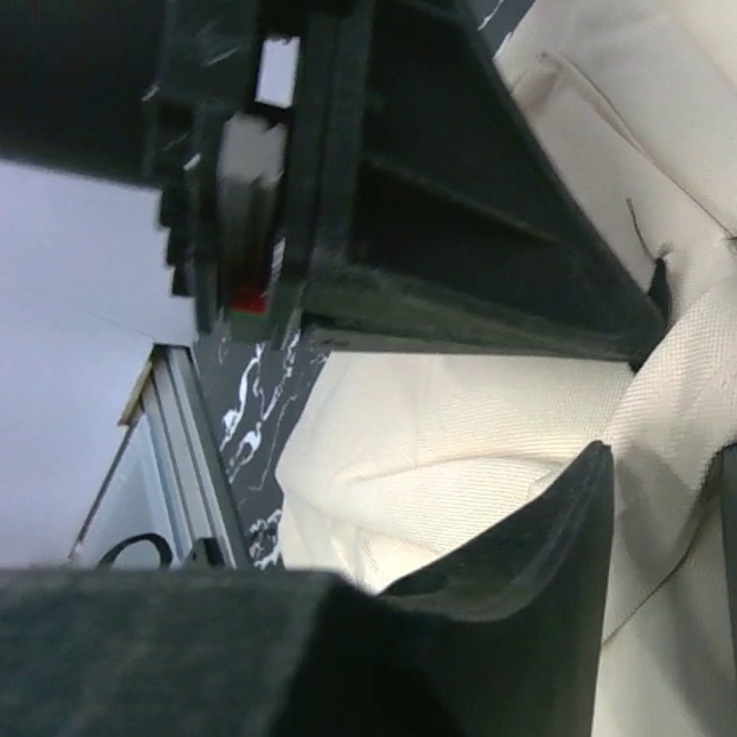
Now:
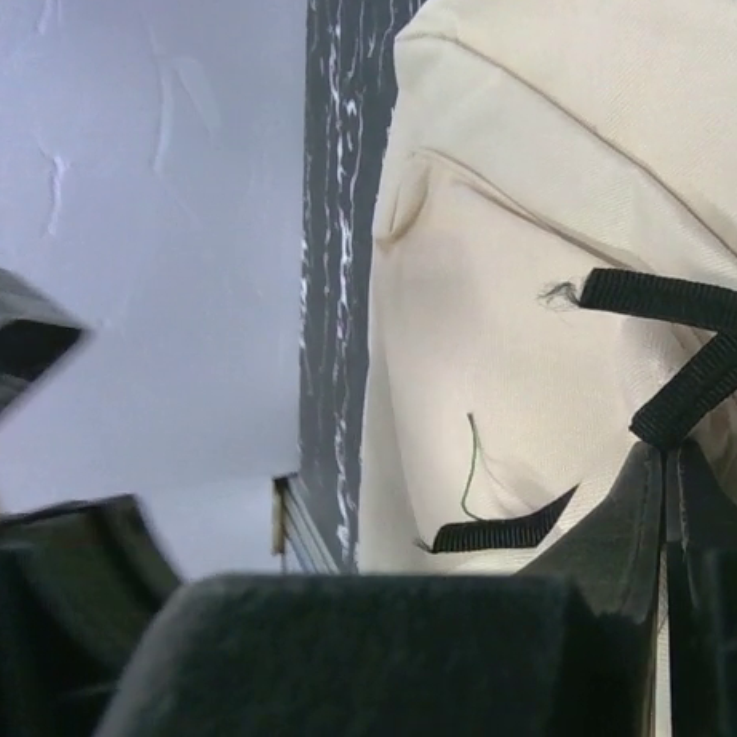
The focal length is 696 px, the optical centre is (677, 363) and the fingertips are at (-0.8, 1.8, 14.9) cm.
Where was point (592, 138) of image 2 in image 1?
out of view
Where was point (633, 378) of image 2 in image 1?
[723, 336]
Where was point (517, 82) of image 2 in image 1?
[683, 34]
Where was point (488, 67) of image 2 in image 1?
[658, 9]
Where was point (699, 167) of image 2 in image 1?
out of view
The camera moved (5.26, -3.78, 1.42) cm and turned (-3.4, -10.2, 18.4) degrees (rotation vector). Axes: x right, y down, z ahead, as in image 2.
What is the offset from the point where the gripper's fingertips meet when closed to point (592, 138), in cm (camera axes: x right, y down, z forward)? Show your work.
Match in image 1: out of view, so can't triangulate
Depth by eye ≈ 18.6 cm
Right of the camera = (x - centre x) × depth / focal length = (592 - 677) × 18.6 / 696 = -2.3 cm
Down from the camera = (y - centre y) × depth / focal length = (138 - 363) × 18.6 / 696 = -6.0 cm
From the fingertips = (right, down, depth) - fingertips = (-2.3, -6.0, 18.6) - (-0.8, 1.8, 14.9) = (-1.5, -7.8, 3.7) cm
Between the fingers? no
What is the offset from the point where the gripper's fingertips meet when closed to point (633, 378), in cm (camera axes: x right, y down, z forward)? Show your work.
Match in image 1: (723, 336)
Lens distortion: small
Without the rotation = (723, 336) rotated by (3.4, 10.2, -18.4) degrees = (831, 260)
Shift in x = 831 - 633 = 198 px
Pixels from centre = 831 - 677 = 154 px
Depth = (focal length × move right - pixels from centre × move ahead) / shift = (696 × 5.26 - 154 × 1.42) / 198 = (3660.96 - 218.68) / 198 = 3442.28 / 198 = 17.4 cm
Right of the camera = (x - centre x) × depth / focal length = (633 - 677) × 17.4 / 696 = -1.1 cm
Down from the camera = (y - centre y) × depth / focal length = (378 - 363) × 17.4 / 696 = 0.4 cm
From the fingertips = (right, down, depth) - fingertips = (-1.1, 0.4, 17.4) - (-0.8, 1.8, 14.9) = (-0.3, -1.4, 2.5) cm
Between the fingers? no
